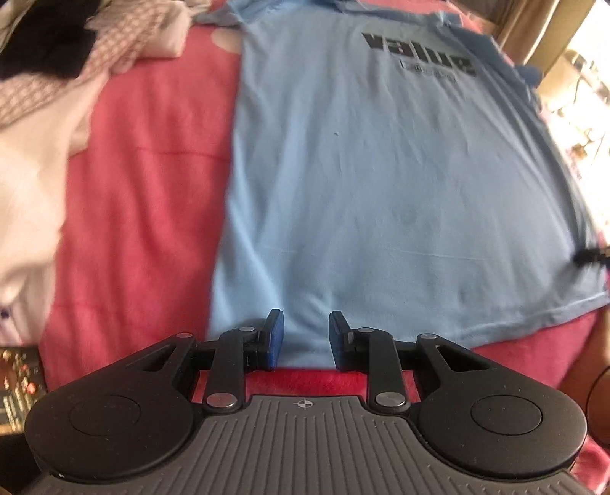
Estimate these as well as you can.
Okay, the point at <120, 312> versus the point at <398, 214>: which one's closer to the camera?
=> the point at <120, 312>
Measure how far the point at <493, 277> and the point at <77, 372> are from each other. Use metres.
=> approx. 0.314 m
Any idea how far the point at <282, 399> is from the point at <120, 312>, in metres?
=> approx. 0.142 m
how far apart the point at <398, 214> and the point at <148, 146>
Use metres.
=> approx. 0.203 m
Which is closer: the point at <383, 425>, the point at <148, 146>?
=> the point at <383, 425>
Is the point at <282, 399> more in the foreground than the point at <493, 277>?
=> yes
Camera-to-point at <77, 372> range, in metres?
=> approx. 0.133 m
